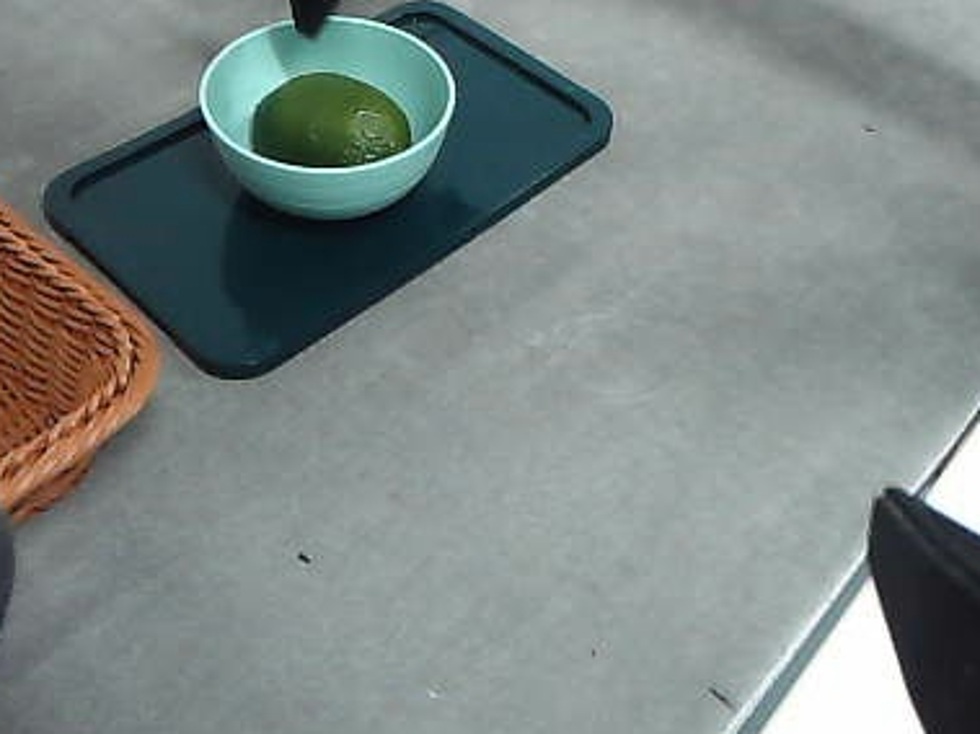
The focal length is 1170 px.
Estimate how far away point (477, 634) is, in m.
0.427
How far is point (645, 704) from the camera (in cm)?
41.2
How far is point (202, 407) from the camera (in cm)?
49.6
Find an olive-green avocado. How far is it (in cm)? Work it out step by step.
Position in the image: (327, 120)
Edges: (254, 120), (407, 120)
Size in pixels = 407 - 254 = 153 px
Physical size: about 7.4 cm
Distance = focal length * physical size / size in pixels = 1170 * 7.4 / 153 = 56.6 cm
